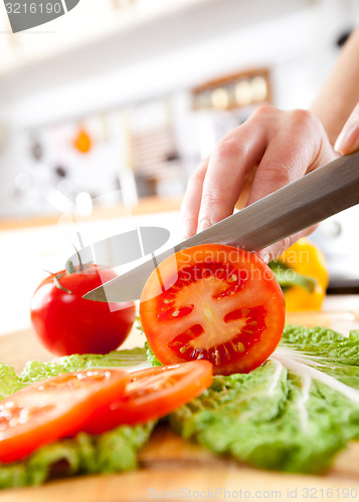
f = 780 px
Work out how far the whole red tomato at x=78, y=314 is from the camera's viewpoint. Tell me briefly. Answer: Somewhere near 22.5 in.
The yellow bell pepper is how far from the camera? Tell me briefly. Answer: 26.6 in, roughly.
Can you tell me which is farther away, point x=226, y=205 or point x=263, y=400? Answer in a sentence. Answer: I think point x=226, y=205.
